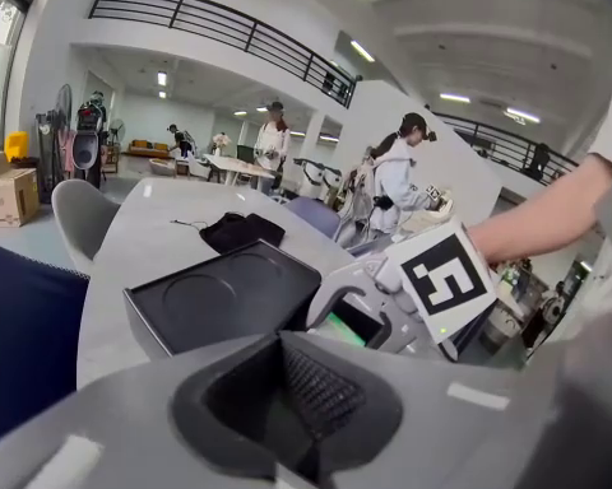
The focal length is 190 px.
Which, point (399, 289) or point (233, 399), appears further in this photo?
point (399, 289)

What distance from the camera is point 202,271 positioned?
22.9 centimetres

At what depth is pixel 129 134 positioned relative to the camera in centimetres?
329.6

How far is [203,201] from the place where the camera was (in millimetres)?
632

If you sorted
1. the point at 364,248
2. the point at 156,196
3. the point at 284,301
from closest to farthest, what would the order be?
the point at 284,301 → the point at 156,196 → the point at 364,248

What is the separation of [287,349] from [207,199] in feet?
2.365

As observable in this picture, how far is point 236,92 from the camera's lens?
341.4 cm

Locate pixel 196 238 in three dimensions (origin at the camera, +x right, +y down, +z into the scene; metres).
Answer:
(-0.257, -0.013, 0.407)

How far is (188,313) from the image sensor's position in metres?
0.168

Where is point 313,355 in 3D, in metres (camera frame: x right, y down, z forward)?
(0.004, 0.050, 0.080)

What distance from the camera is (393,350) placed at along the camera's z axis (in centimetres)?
18.8

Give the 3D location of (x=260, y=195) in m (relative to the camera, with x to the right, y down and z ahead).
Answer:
(-0.239, -0.267, 0.992)

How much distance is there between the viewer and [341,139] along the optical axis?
4.392 metres

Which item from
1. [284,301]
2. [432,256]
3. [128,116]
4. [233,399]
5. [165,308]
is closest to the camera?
[233,399]

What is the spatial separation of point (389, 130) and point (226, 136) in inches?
133.90

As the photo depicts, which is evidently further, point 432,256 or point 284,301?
point 284,301

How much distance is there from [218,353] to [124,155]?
20.837 feet

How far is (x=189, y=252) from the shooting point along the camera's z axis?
1.157ft

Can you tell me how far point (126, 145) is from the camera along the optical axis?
11.073ft

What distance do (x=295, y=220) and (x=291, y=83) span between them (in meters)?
4.135

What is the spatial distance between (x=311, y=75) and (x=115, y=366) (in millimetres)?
5209

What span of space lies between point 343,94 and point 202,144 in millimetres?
3972
